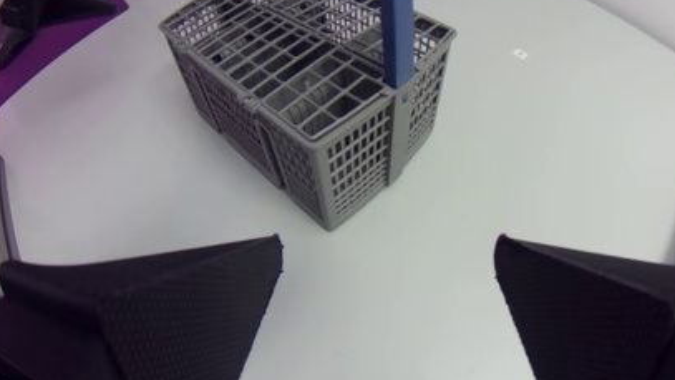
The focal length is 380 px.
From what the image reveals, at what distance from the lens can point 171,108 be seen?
0.402m

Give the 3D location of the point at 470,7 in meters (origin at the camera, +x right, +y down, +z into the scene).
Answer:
(0.186, -0.261, 0.471)

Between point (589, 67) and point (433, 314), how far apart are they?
1.247 ft

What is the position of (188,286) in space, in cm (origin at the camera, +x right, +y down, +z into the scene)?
(-3.1, 2.0, 7.2)

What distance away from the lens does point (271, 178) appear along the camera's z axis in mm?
324

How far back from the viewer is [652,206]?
0.281m

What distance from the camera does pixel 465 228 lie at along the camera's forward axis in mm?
299

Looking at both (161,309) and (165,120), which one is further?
(165,120)

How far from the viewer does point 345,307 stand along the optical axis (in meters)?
0.274

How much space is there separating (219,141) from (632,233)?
0.414 metres

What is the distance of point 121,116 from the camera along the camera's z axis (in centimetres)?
40.5

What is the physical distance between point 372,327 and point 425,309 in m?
0.042

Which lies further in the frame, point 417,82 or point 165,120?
point 165,120

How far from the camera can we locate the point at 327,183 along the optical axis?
0.796ft

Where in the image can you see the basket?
(299, 78)

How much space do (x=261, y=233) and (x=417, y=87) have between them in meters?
0.172

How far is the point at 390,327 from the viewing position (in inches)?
10.35

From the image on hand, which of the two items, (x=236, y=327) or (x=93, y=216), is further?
(x=93, y=216)
